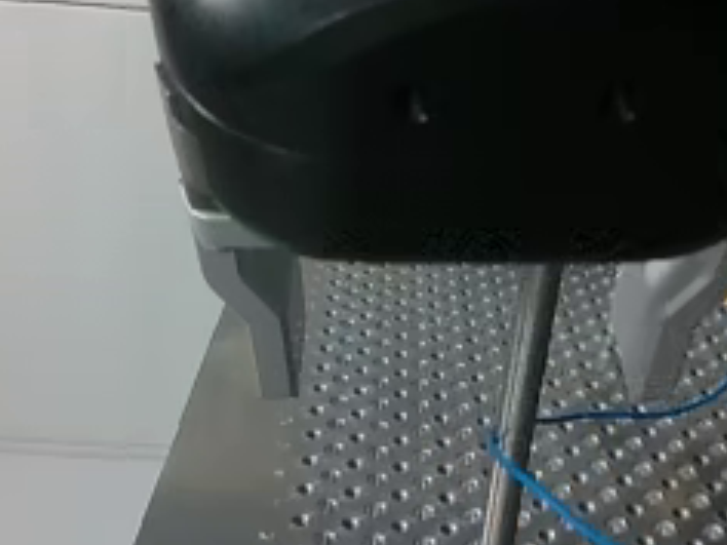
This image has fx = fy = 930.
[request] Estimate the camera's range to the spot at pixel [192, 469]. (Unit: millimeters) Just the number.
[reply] 401
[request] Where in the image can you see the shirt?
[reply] not in frame
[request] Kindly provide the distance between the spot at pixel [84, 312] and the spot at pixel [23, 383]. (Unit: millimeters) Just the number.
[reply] 165
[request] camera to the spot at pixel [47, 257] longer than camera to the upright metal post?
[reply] yep
